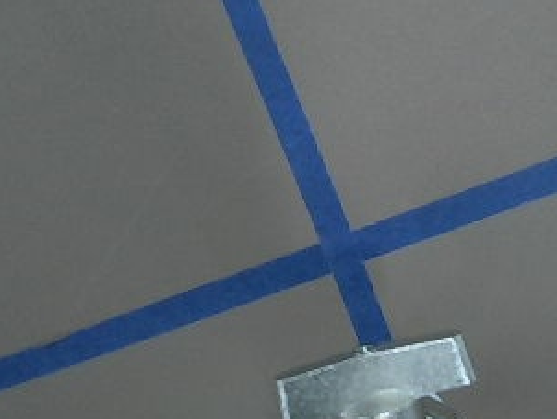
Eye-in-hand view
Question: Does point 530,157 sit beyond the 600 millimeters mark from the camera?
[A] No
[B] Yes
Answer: A

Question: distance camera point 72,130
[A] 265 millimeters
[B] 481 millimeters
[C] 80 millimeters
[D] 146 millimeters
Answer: A

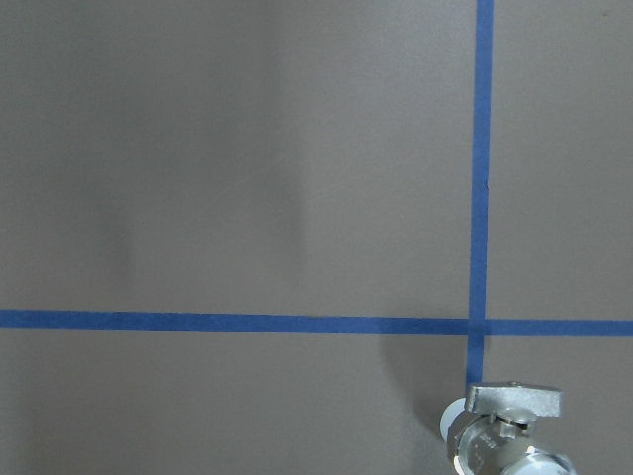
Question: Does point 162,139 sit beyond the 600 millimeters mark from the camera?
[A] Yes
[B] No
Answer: B

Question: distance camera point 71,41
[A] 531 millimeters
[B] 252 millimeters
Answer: B

